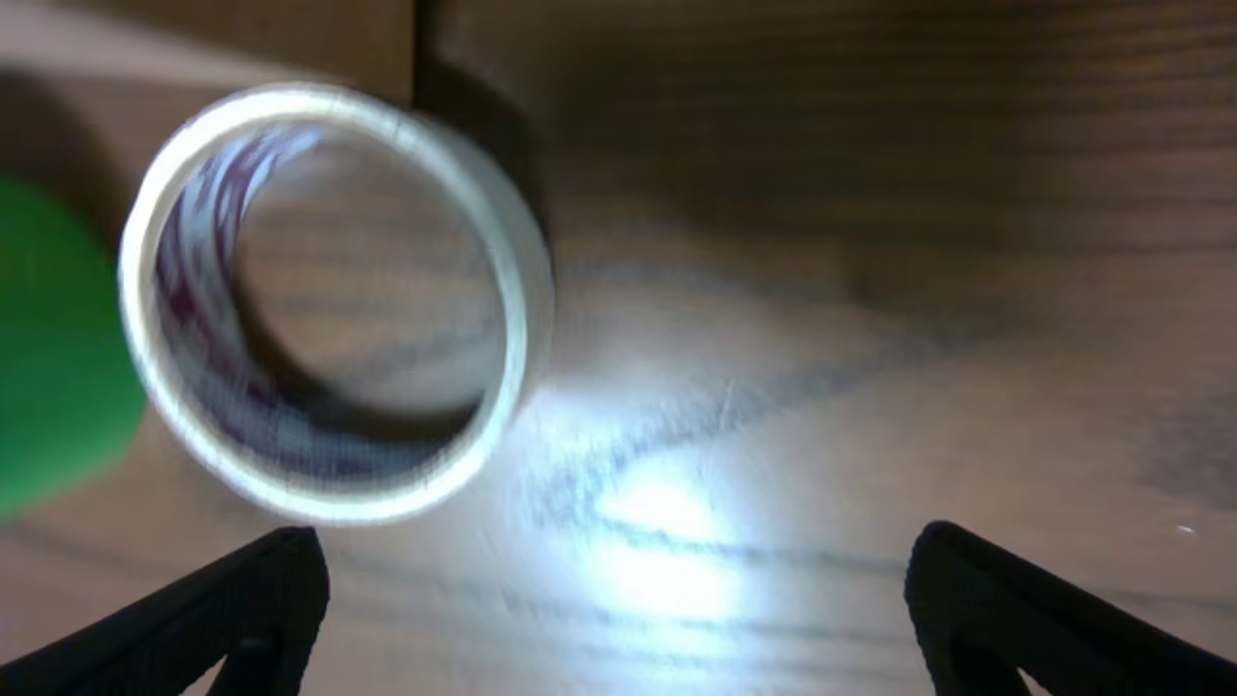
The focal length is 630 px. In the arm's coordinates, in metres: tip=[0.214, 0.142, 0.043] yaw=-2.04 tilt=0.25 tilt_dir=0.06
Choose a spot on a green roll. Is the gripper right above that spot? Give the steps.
Green roll: at (70, 387)
Going straight down, the gripper lands at: (644, 440)
Gap right in the image ≈ -0.133 m
Gap up in the image ≈ 0.013 m
Image right, in the arm's axes = (cos(yaw), sin(yaw)) = (cos(-2.04), sin(-2.04)) = (-0.452, -0.892)
Image up, in the arm's axes = (-sin(yaw), cos(yaw)) = (0.892, -0.452)
Move = gap right × image right + gap up × image up = -0.133 × (-0.452, -0.892) + 0.013 × (0.892, -0.452) = (0.072, 0.113) m
New position = tip + move = (0.214, 0.142) + (0.072, 0.113) = (0.286, 0.255) m
Distance to move = √(0.072² + 0.113²) = 0.134 m
Lined up (within 0.02 m)? 0.134 ≥ 0.02, so no
